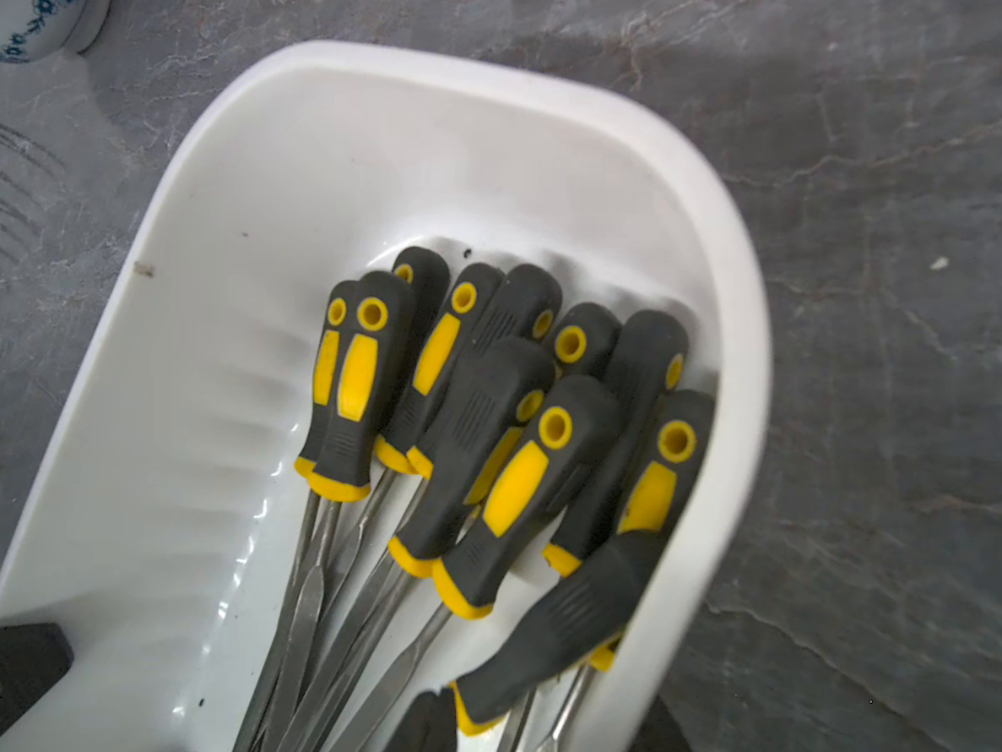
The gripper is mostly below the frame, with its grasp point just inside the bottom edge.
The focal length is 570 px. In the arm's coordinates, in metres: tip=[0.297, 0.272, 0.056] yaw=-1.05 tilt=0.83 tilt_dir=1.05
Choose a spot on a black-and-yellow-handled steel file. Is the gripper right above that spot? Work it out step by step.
Black-and-yellow-handled steel file: pixel (575, 618)
Going straight down, the gripper lands at: (596, 685)
Error right in the picture ≈ -0.001 m
Error up in the picture ≈ 0.013 m
Picture right, in the arm's axes = (cos(yaw), sin(yaw)) = (cos(-1.05), sin(-1.05)) = (0.498, -0.867)
Picture up, in the arm's axes = (-sin(yaw), cos(yaw)) = (0.867, 0.498)
Move = error right × picture right + error up × picture up = -0.001 × (0.498, -0.867) + 0.013 × (0.867, 0.498) = (0.011, 0.007) m
Goal = tip + move = (0.297, 0.272) + (0.011, 0.007) = (0.308, 0.279) m
Distance to move = √(0.011² + 0.007²) = 0.013 m
Lined up (within 0.02 m)? 0.013 < 0.02, so yes
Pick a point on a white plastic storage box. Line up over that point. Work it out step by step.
White plastic storage box: pixel (355, 64)
Going straight down, the gripper lands at: (596, 685)
Error right in the picture ≈ -0.033 m
Error up in the picture ≈ 0.117 m
Picture right, in the arm's axes = (cos(yaw), sin(yaw)) = (cos(-1.05), sin(-1.05)) = (0.498, -0.867)
Picture up, in the arm's axes = (-sin(yaw), cos(yaw)) = (0.867, 0.498)
Move = error right × picture right + error up × picture up = -0.033 × (0.498, -0.867) + 0.117 × (0.867, 0.498) = (0.085, 0.087) m
Goal = tip + move = (0.297, 0.272) + (0.085, 0.087) = (0.382, 0.359) m
Distance to move = √(0.085² + 0.087²) = 0.122 m
Lined up to begin with (within 0.02 m)? 0.122 ≥ 0.02, so no
